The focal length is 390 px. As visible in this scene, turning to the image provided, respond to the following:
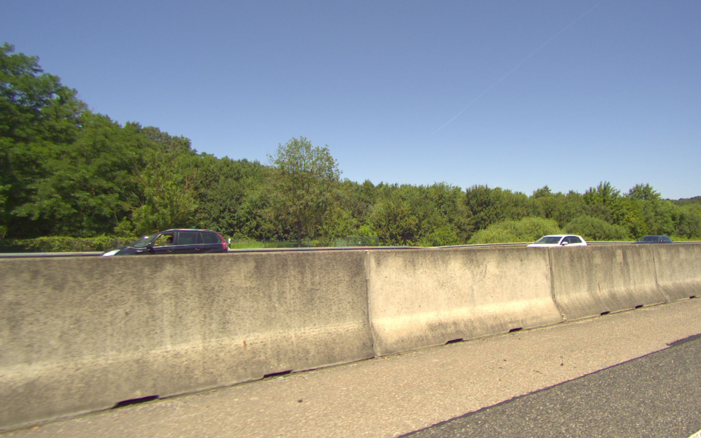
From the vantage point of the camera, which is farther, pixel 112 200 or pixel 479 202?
pixel 479 202

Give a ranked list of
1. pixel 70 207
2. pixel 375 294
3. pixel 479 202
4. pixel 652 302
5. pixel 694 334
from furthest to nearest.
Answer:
pixel 479 202, pixel 70 207, pixel 652 302, pixel 694 334, pixel 375 294

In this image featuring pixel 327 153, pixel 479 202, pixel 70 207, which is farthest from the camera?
pixel 479 202

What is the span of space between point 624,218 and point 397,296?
83.6 meters

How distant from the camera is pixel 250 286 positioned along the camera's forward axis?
3821mm

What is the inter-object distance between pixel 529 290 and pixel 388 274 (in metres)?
2.68

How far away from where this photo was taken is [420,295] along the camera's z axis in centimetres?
488

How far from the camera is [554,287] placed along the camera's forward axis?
6281 mm

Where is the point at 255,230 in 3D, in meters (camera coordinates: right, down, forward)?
(-15.89, 1.93, 64.79)

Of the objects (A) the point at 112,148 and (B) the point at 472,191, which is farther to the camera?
(B) the point at 472,191

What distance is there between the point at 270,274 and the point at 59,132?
6295cm

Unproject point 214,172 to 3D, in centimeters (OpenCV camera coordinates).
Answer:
(-2639, -868, 7500)

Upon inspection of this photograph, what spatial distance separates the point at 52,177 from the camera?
4514cm

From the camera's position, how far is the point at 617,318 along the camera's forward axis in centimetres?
616

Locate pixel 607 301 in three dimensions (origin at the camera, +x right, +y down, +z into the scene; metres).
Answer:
(4.48, 1.39, 6.69)

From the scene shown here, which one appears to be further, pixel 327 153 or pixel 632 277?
pixel 327 153

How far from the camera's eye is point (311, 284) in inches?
163

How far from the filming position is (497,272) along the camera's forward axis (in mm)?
5568

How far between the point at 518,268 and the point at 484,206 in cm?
5577

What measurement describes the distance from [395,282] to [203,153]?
8131 cm

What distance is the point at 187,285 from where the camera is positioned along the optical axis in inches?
140

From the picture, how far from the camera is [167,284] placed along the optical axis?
3.50 m

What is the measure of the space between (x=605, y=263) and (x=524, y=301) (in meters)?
2.49
